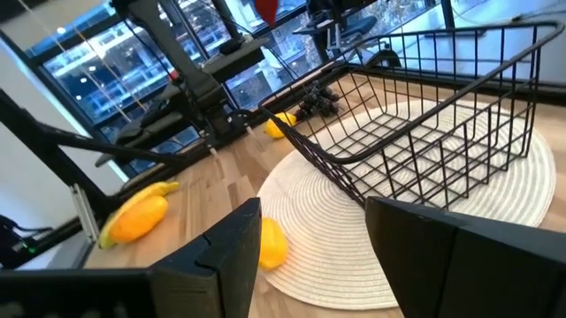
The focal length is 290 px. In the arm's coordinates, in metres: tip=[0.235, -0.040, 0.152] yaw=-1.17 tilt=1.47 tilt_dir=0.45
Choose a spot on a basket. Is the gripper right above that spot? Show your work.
Basket: pixel (425, 132)
Where the gripper would land: below the image
Error right in the image ~ 0.127 m
Error up in the image ~ 0.292 m
Image right, in the arm's axes = (cos(yaw), sin(yaw)) = (cos(-1.17), sin(-1.17)) = (0.390, -0.921)
Image up, in the arm's axes = (-sin(yaw), cos(yaw)) = (0.921, 0.390)
Move = error right * image right + error up * image up = 0.127 * (0.390, -0.921) + 0.292 * (0.921, 0.390) = (0.318, -0.003) m
New position = tip + move = (0.235, -0.040) + (0.318, -0.003) = (0.553, -0.043) m
Distance to move = sqrt(0.318**2 + (-0.003)**2) = 0.318 m
Lined up (within 0.02 m)? 0.318 >= 0.02, so no
